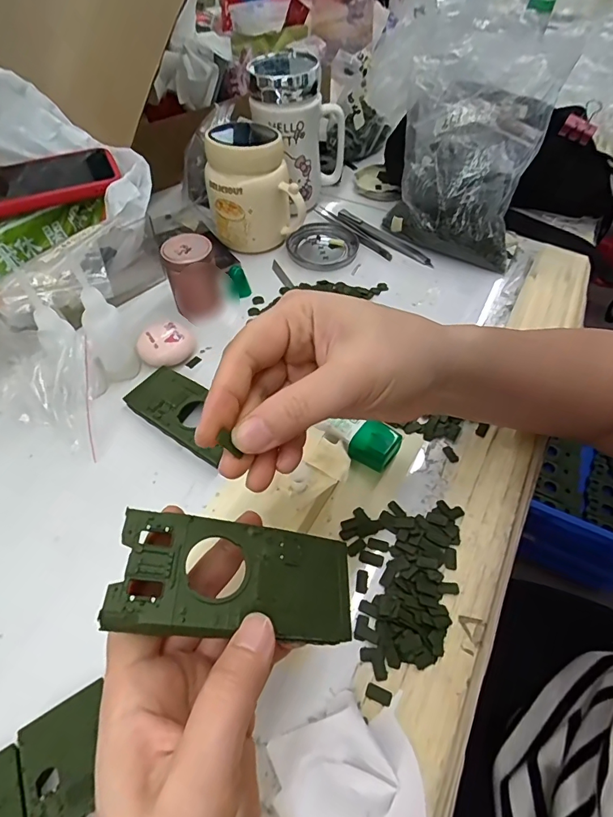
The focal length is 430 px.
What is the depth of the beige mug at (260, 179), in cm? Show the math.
Edges: (252, 121), (252, 254)
Physical size ≈ 14.2 cm
Apparent size = 254 - 121 = 133 px
Distance = focal length * physical size / apparent size = 430 * 14.2 / 133 = 45.9 cm
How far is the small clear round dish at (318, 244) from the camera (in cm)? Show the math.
Edges: (285, 247), (358, 247)
Physical size ≈ 8.2 cm
Apparent size = 358 - 285 = 73 px
Distance = focal length * physical size / apparent size = 430 * 8.2 / 73 = 48.3 cm
